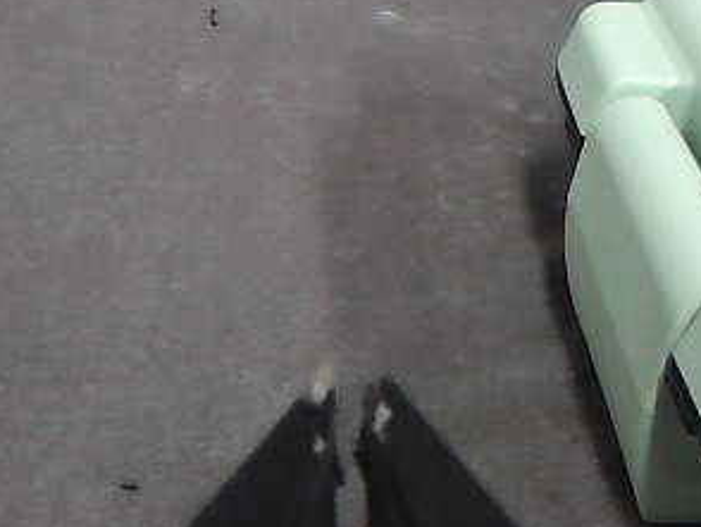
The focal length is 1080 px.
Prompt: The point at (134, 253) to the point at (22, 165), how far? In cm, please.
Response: Estimated: 6.0 cm.

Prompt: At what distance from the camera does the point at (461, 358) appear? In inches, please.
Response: Maybe 11.9 in.

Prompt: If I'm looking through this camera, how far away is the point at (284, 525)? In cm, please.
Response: Roughly 9.0 cm from the viewpoint.

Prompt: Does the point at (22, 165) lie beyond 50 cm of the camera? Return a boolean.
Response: false

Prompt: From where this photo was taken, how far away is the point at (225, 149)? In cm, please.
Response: 37.2 cm from the camera.

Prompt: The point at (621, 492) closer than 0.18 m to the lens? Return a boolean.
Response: false

